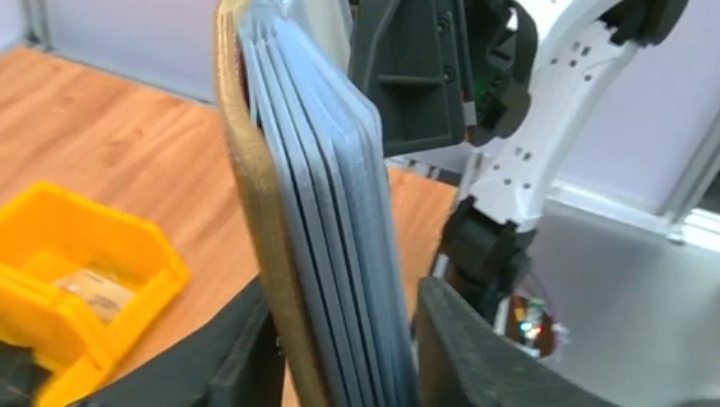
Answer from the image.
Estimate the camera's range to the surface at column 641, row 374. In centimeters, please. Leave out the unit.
70.7
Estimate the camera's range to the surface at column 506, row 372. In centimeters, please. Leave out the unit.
8.9
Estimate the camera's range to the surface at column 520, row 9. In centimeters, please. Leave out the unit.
40.1
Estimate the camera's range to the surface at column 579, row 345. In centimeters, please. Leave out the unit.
72.4
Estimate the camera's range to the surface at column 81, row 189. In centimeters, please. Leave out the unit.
78.0
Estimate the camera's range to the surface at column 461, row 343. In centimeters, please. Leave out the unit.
10.0
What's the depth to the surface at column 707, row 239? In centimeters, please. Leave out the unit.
90.8
